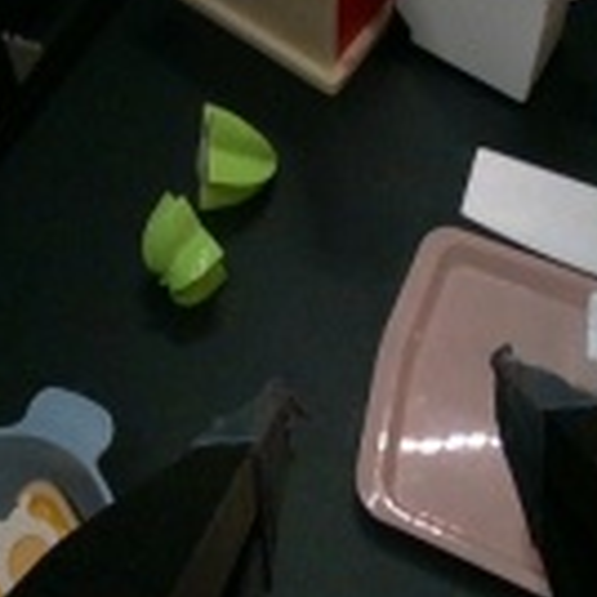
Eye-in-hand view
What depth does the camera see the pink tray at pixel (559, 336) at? Close to 14.8 inches.
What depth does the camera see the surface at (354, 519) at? Close to 13.3 inches.
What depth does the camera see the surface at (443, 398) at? Close to 14.2 inches.
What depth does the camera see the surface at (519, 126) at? Close to 17.9 inches.
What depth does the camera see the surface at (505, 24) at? Close to 17.1 inches.
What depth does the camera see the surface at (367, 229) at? Close to 16.5 inches.
